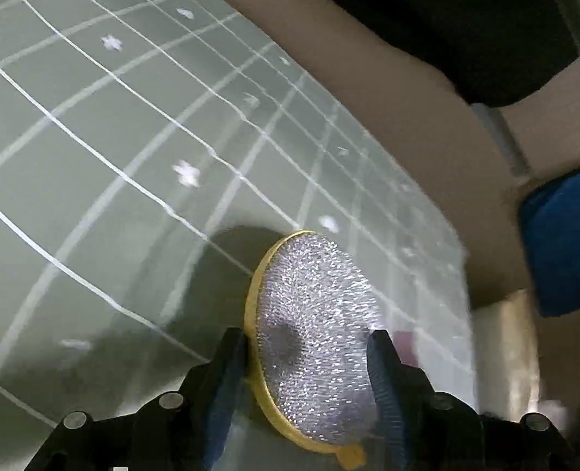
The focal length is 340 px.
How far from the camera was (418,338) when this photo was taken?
0.801 ft

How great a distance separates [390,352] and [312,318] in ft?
0.152

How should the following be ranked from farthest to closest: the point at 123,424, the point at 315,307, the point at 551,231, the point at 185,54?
the point at 551,231 → the point at 185,54 → the point at 315,307 → the point at 123,424

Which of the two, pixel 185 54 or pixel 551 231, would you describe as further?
pixel 551 231

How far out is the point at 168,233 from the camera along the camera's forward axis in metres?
0.138

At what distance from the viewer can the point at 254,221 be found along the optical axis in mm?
177

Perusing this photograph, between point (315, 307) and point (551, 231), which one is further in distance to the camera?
point (551, 231)

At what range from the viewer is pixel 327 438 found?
0.386 ft

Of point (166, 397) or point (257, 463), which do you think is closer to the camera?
point (166, 397)

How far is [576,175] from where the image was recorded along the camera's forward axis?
0.310 m

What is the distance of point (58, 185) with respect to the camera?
0.110 meters

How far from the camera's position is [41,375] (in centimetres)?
7.9

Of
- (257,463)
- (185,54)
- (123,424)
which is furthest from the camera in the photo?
(185,54)

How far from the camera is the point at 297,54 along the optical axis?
1.045ft

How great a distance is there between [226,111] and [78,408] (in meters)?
0.181

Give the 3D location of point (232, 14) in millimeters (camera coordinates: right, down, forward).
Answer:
(-58, -214, 272)

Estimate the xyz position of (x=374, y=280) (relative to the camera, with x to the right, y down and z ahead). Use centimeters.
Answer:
(6.0, 3.2, 23.3)

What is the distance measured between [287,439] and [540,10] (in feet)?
1.311

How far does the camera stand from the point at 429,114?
13.11 inches

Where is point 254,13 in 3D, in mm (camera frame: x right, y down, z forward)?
(-40, -231, 293)

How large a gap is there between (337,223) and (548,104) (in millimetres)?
298

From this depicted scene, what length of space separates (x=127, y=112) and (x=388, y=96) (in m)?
0.278

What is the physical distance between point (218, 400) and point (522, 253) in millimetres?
524
